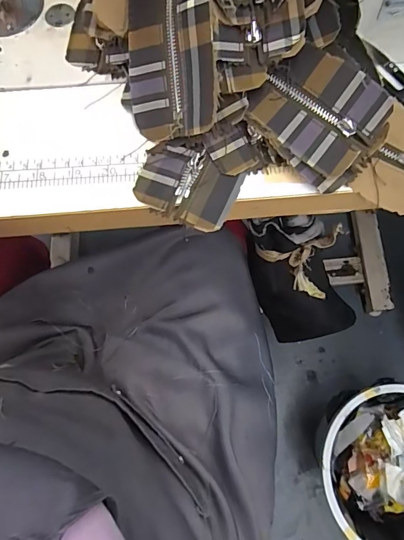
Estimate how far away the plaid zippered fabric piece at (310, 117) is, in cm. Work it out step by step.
Edge pixels: (268, 69), (366, 154)
Physical span ≈ 8.9 cm
Apparent span = √((366 - 268)² + (154 - 69)²) = 130 px
Focal length ≈ 400 px
Distance = focal length · physical span / apparent span = 400 · 8.9 / 130 = 27.4 cm
